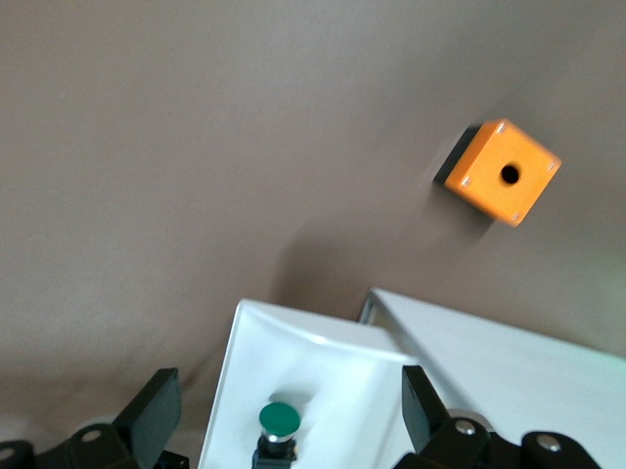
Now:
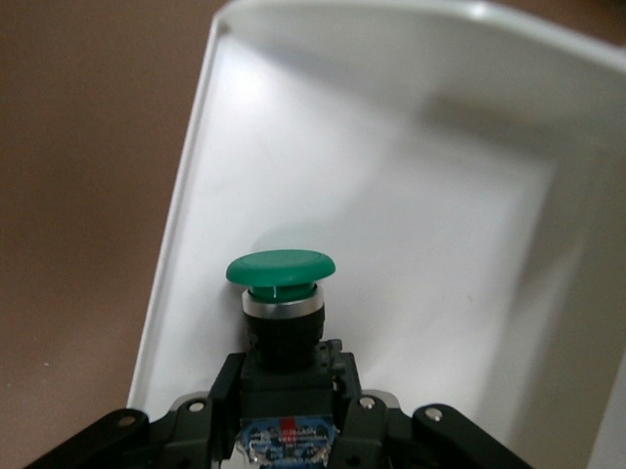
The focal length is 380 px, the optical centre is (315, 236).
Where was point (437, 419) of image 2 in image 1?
on the gripper
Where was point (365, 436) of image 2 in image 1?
on the gripper
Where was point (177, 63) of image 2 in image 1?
[217, 262]
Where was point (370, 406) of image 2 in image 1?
on the gripper
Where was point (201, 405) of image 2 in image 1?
on the gripper
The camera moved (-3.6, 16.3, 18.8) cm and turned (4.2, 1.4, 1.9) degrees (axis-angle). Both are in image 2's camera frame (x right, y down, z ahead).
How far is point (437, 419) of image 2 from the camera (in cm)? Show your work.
In image 1: it moves with the camera, so can't triangulate
Depth by eye ~ 10.5 cm
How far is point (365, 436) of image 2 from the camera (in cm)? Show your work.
In image 1: it moves with the camera, so can't triangulate
Depth by eye ~ 9.6 cm
